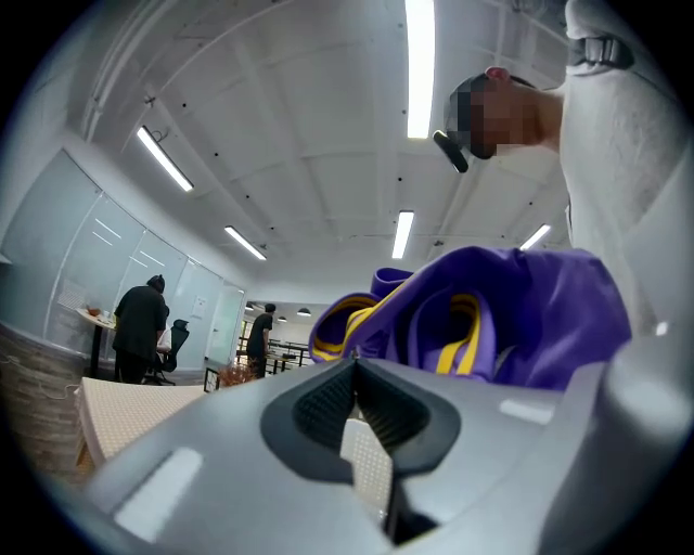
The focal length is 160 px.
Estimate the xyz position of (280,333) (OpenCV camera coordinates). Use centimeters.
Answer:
(-249.8, 203.5, 547.5)

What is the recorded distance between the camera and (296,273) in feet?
15.213

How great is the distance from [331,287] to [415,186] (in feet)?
10.110

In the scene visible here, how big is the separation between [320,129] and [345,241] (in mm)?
2650

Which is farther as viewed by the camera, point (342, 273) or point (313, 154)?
point (342, 273)

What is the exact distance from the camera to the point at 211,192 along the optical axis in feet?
8.532

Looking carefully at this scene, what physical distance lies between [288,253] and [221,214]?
218.5 cm

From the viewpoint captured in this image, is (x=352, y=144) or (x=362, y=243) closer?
(x=352, y=144)

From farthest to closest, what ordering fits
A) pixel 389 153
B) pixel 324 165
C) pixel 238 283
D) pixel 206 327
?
1. pixel 238 283
2. pixel 206 327
3. pixel 324 165
4. pixel 389 153

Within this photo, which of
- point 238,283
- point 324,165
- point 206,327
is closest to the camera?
point 324,165

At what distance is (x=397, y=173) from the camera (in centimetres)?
234.9

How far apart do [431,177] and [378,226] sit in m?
1.515

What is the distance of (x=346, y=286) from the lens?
4.316m

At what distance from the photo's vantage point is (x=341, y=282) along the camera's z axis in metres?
4.375

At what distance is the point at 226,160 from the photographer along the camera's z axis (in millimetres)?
2124

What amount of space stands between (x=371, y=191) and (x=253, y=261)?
13.340 ft

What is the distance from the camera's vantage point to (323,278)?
4.479m

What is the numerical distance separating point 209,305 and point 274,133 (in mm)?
3871

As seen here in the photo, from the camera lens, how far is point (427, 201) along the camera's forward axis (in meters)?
2.735

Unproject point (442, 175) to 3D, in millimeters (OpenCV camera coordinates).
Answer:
(1516, -1663, 2198)

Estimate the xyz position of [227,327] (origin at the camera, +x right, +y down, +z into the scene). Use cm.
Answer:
(-340.1, 141.7, 382.6)

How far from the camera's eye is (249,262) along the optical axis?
458.1 cm
